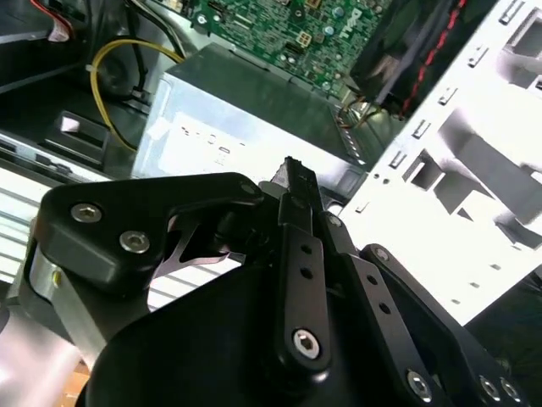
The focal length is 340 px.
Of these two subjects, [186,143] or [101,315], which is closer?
[101,315]

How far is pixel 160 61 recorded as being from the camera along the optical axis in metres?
0.34

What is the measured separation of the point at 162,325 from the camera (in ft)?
0.21

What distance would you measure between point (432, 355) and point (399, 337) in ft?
0.08

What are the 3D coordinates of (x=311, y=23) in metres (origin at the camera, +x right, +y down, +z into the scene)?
(0.037, -0.161, 0.303)

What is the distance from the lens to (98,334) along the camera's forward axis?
67 millimetres

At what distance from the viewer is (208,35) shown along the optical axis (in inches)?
12.54

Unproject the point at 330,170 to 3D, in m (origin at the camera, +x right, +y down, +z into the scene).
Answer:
(0.040, -0.020, 0.222)

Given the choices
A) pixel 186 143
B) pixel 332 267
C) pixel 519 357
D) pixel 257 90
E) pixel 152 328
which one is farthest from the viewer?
pixel 519 357

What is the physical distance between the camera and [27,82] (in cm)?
26.2

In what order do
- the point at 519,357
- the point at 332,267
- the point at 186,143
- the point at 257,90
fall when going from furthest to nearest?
the point at 519,357 > the point at 257,90 > the point at 186,143 > the point at 332,267

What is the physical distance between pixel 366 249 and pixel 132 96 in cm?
32.0

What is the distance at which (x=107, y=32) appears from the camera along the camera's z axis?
1.055 ft

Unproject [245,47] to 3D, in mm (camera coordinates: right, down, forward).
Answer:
(-24, -145, 316)

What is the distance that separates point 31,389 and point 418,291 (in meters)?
0.47

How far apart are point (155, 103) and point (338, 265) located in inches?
6.18

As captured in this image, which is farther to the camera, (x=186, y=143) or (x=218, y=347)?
(x=186, y=143)

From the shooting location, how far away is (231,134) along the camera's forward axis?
0.696 ft

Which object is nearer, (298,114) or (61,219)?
(61,219)

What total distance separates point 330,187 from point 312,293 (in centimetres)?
15.4

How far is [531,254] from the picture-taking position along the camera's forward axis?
0.45 m

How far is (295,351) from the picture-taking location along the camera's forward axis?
0.06 m

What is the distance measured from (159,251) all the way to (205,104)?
0.14m
